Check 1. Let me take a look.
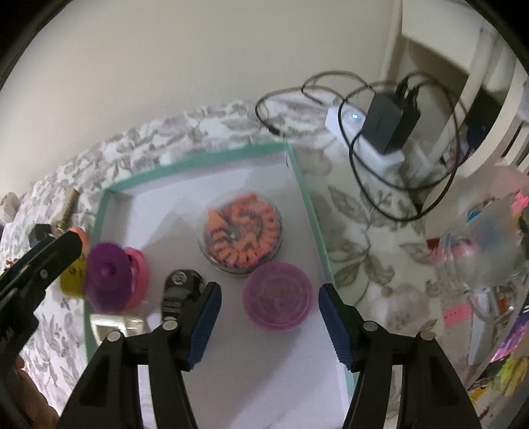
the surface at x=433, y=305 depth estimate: 0.143 meters
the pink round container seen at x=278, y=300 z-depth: 0.132 meters
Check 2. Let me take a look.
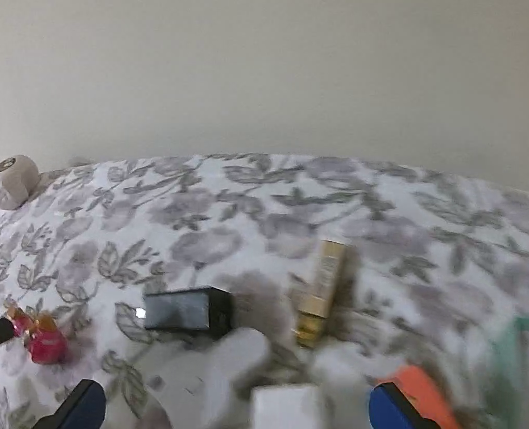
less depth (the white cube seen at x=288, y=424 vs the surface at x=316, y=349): The white cube seen at x=288, y=424
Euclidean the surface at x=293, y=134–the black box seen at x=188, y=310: 0.274 meters
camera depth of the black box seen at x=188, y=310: 0.184 meters
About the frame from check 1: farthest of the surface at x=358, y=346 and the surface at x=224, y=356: The surface at x=224, y=356
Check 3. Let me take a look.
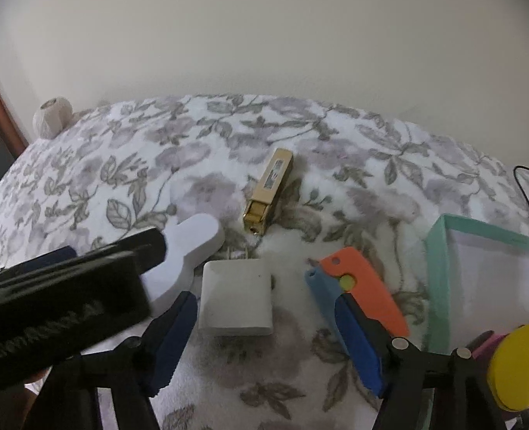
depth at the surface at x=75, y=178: 0.256 meters
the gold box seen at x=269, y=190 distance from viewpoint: 0.177 meters
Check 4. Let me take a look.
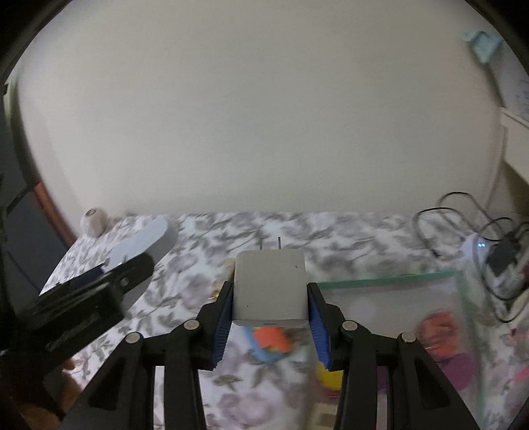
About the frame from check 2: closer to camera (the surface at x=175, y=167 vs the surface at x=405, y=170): The surface at x=405, y=170
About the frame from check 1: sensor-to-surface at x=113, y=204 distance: 0.198 meters
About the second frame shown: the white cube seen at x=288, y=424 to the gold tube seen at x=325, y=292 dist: 0.089 meters
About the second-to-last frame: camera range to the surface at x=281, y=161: 0.196 meters
